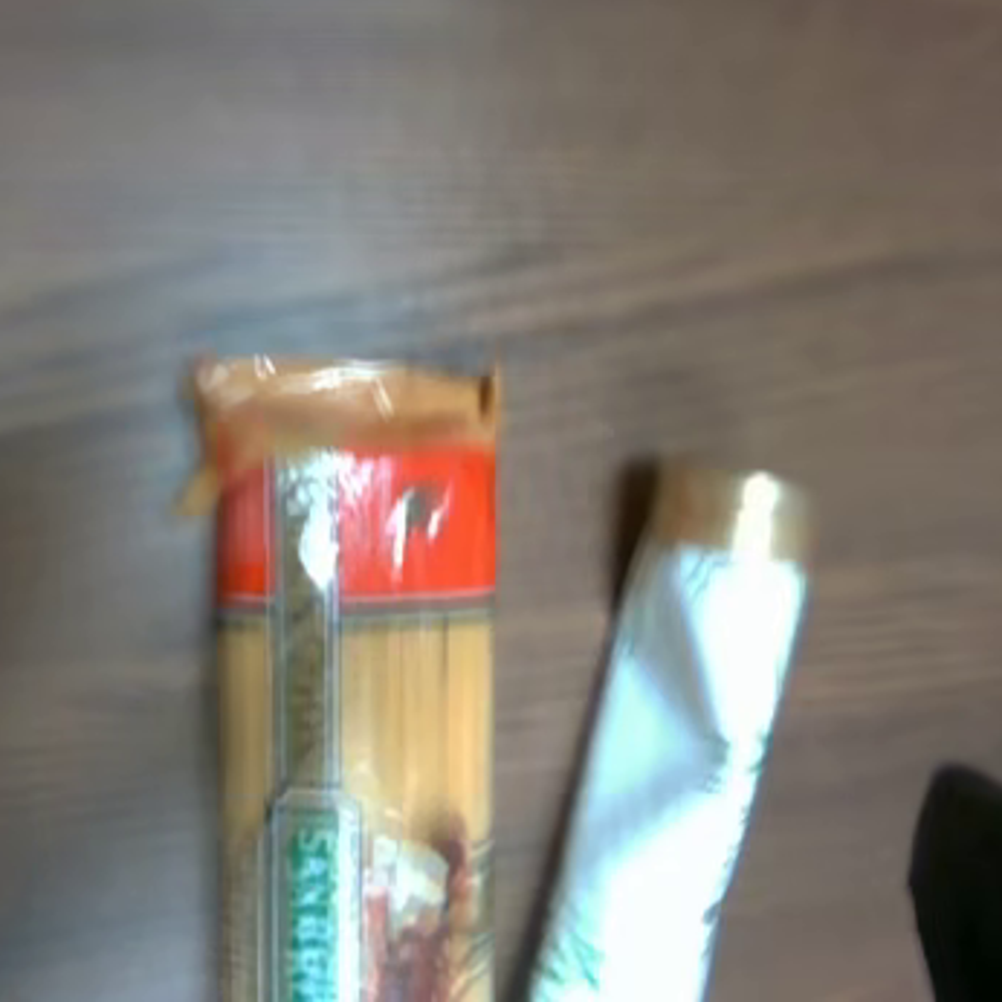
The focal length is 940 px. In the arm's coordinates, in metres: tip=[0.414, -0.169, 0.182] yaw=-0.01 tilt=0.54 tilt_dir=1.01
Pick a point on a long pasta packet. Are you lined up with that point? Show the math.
Long pasta packet: at (340, 482)
Where the gripper would land: (212, 593)
Offset right in the picture ~ 0.033 m
Offset up in the picture ~ 0.033 m
Picture right, in the arm's axes = (cos(yaw), sin(yaw)) = (cos(-0.01), sin(-0.01)) = (1.000, -0.010)
Picture up, in the arm's axes = (-sin(yaw), cos(yaw)) = (0.010, 1.000)
Move = offset right * picture right + offset up * picture up = 0.033 * (1.000, -0.010) + 0.033 * (0.010, 1.000) = (0.033, 0.033) m
New position = tip + move = (0.414, -0.169) + (0.033, 0.033) = (0.447, -0.136) m
Distance to move = sqrt(0.033**2 + 0.033**2) = 0.047 m
Lined up (within 0.02 m)? 0.047 >= 0.02, so no
